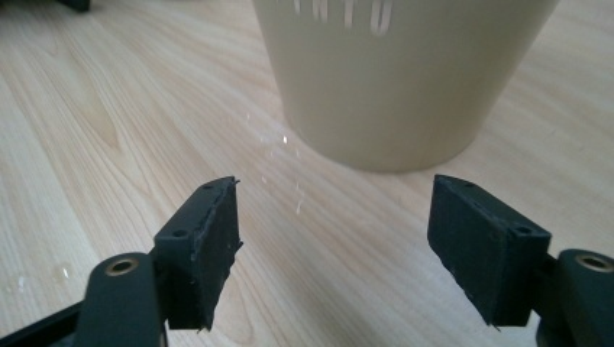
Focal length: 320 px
is pixel 564,146 nearer to camera compared to the beige container at pixel 397,80
(A) No (B) Yes
Answer: A
Range to pixel 530,236?
(A) 65 millimetres (B) 34 millimetres (C) 243 millimetres (D) 126 millimetres
Answer: A
Give me the depth of pixel 259,62.
(A) 129 millimetres (B) 250 millimetres (C) 34 millimetres (D) 67 millimetres
Answer: B
Estimate how far from the lens pixel 291,140 is.
(A) 289 millimetres (B) 203 millimetres
Answer: B
Looking at this photo, is pixel 432,32 or pixel 216,19 farther from where the picture was taken?
(A) pixel 216,19 (B) pixel 432,32
Answer: A
